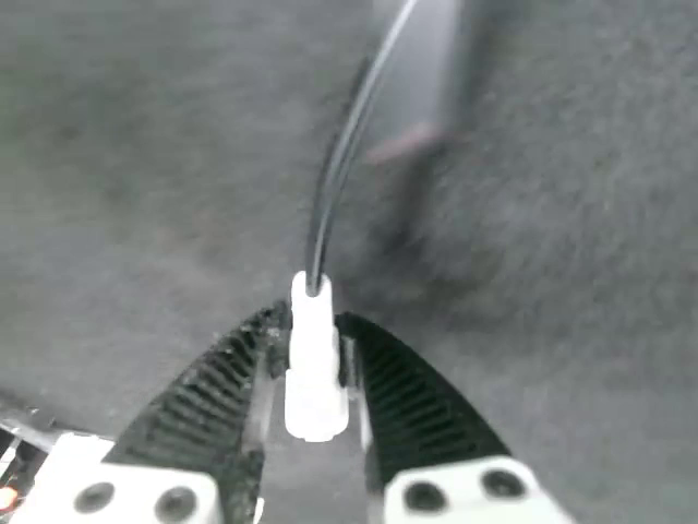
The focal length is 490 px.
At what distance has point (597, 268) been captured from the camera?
0.115 meters

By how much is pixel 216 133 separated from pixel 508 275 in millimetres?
76

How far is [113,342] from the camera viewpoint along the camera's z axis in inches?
7.03

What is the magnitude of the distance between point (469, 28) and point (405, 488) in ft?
0.249

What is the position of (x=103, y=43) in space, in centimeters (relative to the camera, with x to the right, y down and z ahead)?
(-4.8, -4.2, 9.9)

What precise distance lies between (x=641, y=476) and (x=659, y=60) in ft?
0.490

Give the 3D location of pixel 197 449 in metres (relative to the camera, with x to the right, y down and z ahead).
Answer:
(-0.025, 0.033, 0.085)

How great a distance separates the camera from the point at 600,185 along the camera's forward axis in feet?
0.329

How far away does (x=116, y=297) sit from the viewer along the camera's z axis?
0.159 m

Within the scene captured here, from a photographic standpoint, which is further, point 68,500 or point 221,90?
point 221,90

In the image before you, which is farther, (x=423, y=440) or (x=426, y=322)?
(x=426, y=322)

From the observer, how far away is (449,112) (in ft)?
0.315

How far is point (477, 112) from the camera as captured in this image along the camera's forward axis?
9.5 cm

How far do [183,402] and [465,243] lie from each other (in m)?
0.070

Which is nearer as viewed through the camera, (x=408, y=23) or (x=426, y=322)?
(x=408, y=23)

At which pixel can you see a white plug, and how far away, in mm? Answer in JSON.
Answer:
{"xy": [314, 382], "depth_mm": 120}

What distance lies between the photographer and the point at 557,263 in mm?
116

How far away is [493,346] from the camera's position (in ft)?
0.459
